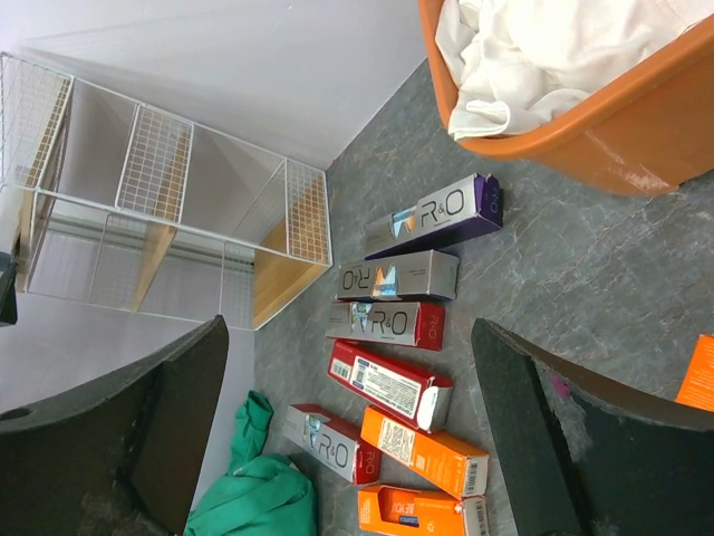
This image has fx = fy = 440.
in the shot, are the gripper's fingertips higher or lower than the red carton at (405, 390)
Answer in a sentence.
In the shot, the gripper's fingertips appear higher than the red carton at (405, 390).
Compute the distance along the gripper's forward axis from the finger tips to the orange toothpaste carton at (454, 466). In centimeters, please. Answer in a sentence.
Counting only the direction the gripper points, the orange toothpaste carton at (454, 466) is ahead of the jaw tips by 3.7 centimetres.
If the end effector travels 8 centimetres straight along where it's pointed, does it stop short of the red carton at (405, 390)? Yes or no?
Yes
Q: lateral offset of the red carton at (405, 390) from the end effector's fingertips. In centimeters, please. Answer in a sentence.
In the left-right direction, the red carton at (405, 390) is displaced from the claw by 5.6 centimetres right.
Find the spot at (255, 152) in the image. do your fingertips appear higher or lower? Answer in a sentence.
The fingertips are lower in the image.
